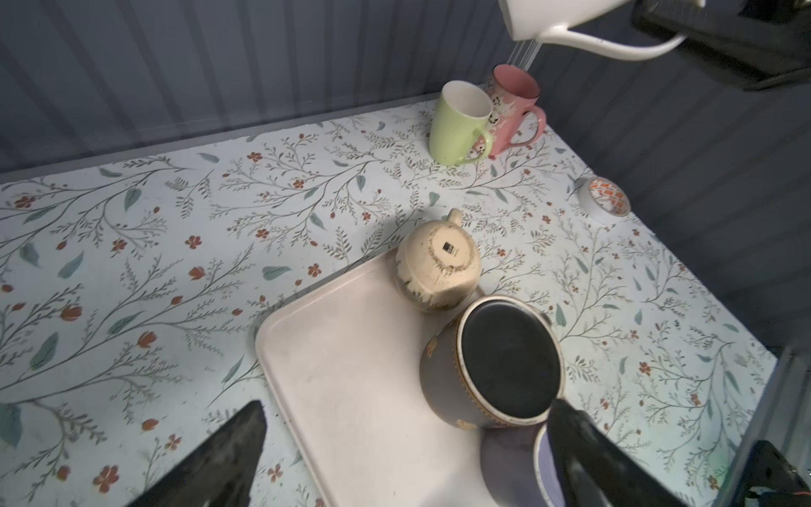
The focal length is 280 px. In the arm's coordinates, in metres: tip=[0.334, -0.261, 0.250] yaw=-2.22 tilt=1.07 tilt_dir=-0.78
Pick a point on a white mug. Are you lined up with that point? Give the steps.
White mug: pixel (542, 20)
Spot straight below the gripper: (352, 439)
Gap right in the image ≈ 0.073 m
Gap up in the image ≈ 0.193 m
Image right, in the arm's axes = (cos(yaw), sin(yaw)) = (cos(-2.22), sin(-2.22)) = (-0.605, -0.797)
Image up, in the arm's axes = (-sin(yaw), cos(yaw)) = (0.797, -0.605)
Move = gap right · image right + gap up · image up = 0.073 · (-0.605, -0.797) + 0.193 · (0.797, -0.605) = (0.110, -0.175) m
Target = tip + move = (0.334, -0.261) + (0.110, -0.175) = (0.444, -0.436) m
Length of the move = √(0.110² + (-0.175)²) = 0.207 m
Lined up (within 0.02 m)? 0.207 ≥ 0.02, so no
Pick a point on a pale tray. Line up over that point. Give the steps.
Pale tray: pixel (339, 345)
Spot straight below the gripper: (352, 439)
Gap right in the image ≈ -0.024 m
Gap up in the image ≈ 0.085 m
Image right, in the arm's axes = (cos(yaw), sin(yaw)) = (cos(-2.22), sin(-2.22)) = (-0.605, -0.797)
Image up, in the arm's axes = (-sin(yaw), cos(yaw)) = (0.797, -0.605)
Move = gap right · image right + gap up · image up = -0.024 · (-0.605, -0.797) + 0.085 · (0.797, -0.605) = (0.082, -0.032) m
Target = tip + move = (0.334, -0.261) + (0.082, -0.032) = (0.416, -0.293) m
Length of the move = √(0.082² + (-0.032)²) = 0.088 m
Lined up before moving (within 0.02 m)? 0.088 ≥ 0.02, so no
